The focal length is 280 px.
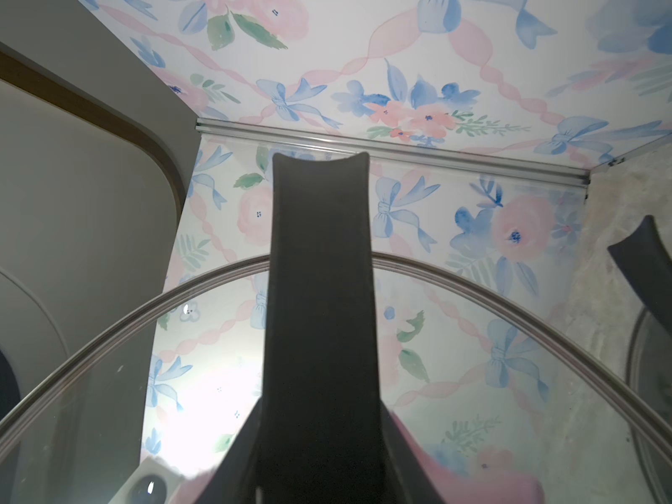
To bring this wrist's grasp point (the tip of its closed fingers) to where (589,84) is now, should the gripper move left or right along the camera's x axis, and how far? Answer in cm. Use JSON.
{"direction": "right", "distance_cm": 34.3}

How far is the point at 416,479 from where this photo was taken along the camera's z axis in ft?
0.209

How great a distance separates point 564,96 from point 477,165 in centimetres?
25.2

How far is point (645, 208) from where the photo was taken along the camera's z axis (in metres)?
0.453

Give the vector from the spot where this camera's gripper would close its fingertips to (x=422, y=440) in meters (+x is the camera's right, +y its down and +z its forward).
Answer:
(0.204, 0.359, 0.571)

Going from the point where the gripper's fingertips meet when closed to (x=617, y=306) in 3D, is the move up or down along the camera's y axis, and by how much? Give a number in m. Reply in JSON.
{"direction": "down", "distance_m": 0.030}

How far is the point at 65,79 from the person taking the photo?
0.923m

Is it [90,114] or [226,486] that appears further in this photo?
[90,114]

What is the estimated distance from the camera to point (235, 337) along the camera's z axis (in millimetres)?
709

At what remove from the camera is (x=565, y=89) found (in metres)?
0.409

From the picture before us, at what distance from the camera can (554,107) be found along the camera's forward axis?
0.447 m

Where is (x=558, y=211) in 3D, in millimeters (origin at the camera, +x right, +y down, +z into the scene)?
(512, -88, 673)

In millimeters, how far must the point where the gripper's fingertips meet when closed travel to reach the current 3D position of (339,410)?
26

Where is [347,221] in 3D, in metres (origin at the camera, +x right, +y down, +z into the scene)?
(0.003, -0.009, 0.095)

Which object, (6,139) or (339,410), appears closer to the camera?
(339,410)

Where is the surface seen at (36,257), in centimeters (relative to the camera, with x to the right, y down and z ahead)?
(-108.3, 1.9, 97.1)

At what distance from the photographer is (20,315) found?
96.9 centimetres

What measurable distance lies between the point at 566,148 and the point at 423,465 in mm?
662

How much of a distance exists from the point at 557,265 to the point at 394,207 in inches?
15.35

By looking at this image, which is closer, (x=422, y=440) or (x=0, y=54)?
(x=422, y=440)

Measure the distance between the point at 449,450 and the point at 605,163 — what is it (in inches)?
25.28

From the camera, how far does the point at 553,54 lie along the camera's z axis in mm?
361

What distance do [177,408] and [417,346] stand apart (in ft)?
2.057

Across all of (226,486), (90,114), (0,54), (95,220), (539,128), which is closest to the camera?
(226,486)

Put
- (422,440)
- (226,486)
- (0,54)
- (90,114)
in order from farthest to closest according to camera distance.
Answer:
(90,114), (0,54), (422,440), (226,486)

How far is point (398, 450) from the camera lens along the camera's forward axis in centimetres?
7.2

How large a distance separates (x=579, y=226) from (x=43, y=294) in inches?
65.91
